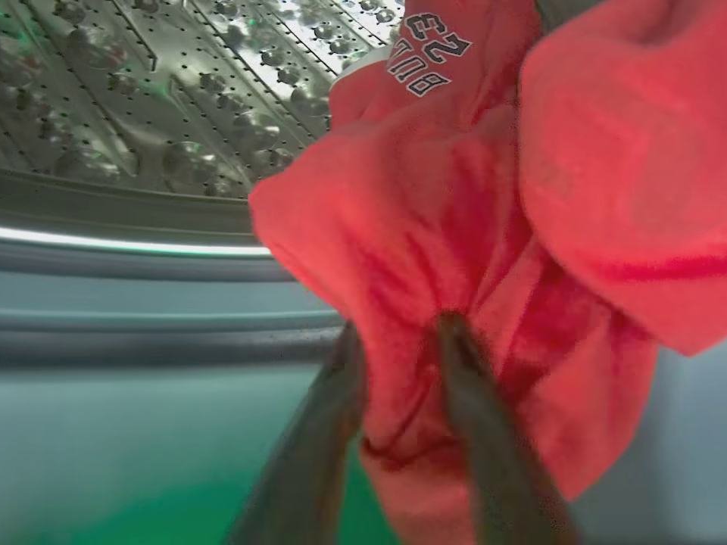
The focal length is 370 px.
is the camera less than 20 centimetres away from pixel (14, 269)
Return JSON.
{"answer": true}

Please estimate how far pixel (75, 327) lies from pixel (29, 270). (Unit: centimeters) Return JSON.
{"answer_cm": 2.1}

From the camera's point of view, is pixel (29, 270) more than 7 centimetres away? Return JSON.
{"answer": true}

